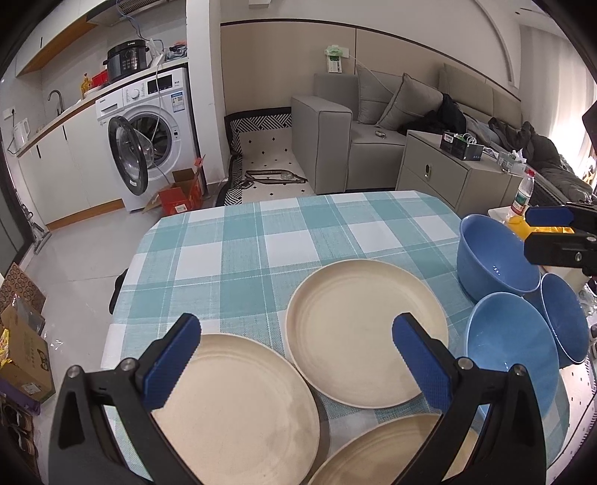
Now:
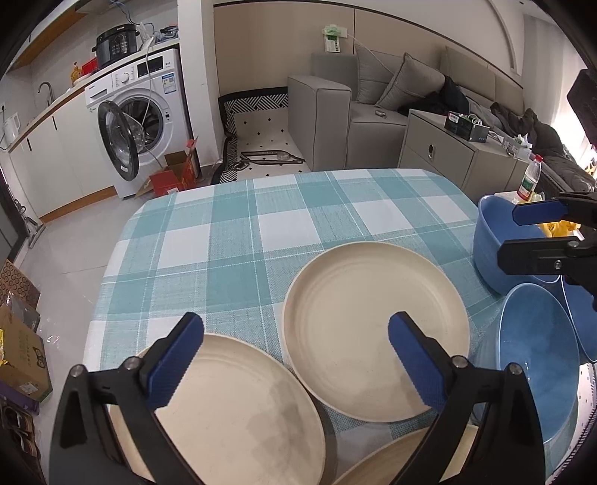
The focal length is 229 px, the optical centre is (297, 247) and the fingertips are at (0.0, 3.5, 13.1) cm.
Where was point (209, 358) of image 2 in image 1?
[221, 355]
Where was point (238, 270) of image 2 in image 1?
[247, 283]
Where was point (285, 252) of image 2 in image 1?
[288, 267]
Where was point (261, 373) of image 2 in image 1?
[266, 366]
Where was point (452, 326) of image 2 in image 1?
[434, 332]
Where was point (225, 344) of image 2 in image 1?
[235, 342]
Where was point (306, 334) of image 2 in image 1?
[305, 336]
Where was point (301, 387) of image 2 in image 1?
[301, 379]
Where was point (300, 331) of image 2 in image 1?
[300, 333]
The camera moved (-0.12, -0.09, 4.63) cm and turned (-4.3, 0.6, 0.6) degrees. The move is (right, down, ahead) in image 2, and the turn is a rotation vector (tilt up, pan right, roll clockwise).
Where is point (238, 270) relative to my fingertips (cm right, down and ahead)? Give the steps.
Match in image 1: (247, 283)
Lens distortion: small
Without the rotation = (247, 283) rotated by (4.3, -0.6, -0.6) degrees = (245, 266)
Parallax in x = 245 - 238 = 7 px, too small to triangulate
Depth by eye ≈ 27.1 cm
Right of the camera = (x - centre x) · depth / focal length = (238 - 297) · 27.1 / 229 = -7.0 cm
Down from the camera = (y - centre y) · depth / focal length = (270 - 247) · 27.1 / 229 = 2.7 cm
Offset = (right, down, depth) - fingertips = (-7.0, 2.7, 27.1) - (0.0, 3.5, 13.1) = (-7.0, -0.8, 14.0) cm
Would closing now pinch that exact spot? no
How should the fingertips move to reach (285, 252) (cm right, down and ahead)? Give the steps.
Match in image 1: (288, 267)
Lens distortion: small
Without the rotation = (288, 267) rotated by (4.3, -0.6, -0.6) degrees = (286, 250)
Parallax in y = 250 - 252 = -2 px, too small to triangulate
Depth by eye ≈ 29.0 cm
Right of the camera ≈ -1.4 cm
Down from the camera ≈ 0.5 cm
Offset = (right, down, depth) - fingertips = (-1.4, 0.5, 29.0) - (0.0, 3.5, 13.1) = (-1.4, -3.0, 15.9) cm
Would closing now pinch that exact spot? no
